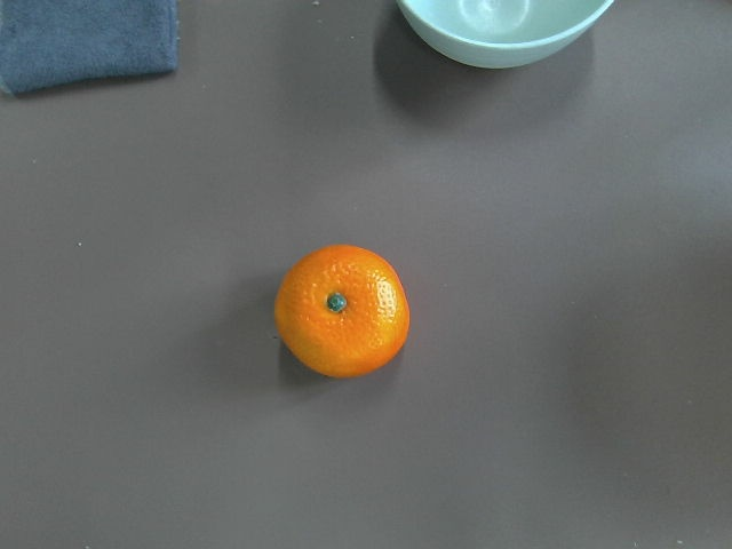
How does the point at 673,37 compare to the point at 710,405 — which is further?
the point at 673,37

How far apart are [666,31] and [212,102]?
290 mm

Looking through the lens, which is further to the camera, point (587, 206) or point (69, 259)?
point (69, 259)

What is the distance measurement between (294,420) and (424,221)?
0.141m

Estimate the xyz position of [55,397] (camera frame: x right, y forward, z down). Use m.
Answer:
(-0.190, 0.322, 0.076)

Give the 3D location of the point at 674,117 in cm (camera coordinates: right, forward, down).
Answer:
(18.5, 31.8, -9.4)

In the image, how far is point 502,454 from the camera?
295 mm

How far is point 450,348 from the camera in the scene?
307 millimetres

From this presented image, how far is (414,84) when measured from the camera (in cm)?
33.6

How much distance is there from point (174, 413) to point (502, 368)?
7.66 inches

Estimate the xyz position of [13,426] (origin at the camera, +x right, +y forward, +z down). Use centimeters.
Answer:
(-21.6, 32.1, 9.4)

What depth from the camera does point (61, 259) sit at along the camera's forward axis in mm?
337

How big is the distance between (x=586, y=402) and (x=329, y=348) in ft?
0.490

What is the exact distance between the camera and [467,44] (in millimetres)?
278

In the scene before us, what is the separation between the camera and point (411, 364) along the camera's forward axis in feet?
1.008

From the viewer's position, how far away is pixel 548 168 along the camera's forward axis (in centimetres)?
31.9

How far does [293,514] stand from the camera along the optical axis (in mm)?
299

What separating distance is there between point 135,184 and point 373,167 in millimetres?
154

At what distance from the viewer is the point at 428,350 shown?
0.308 m

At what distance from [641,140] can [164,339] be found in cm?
31.2

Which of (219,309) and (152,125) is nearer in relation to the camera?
(219,309)
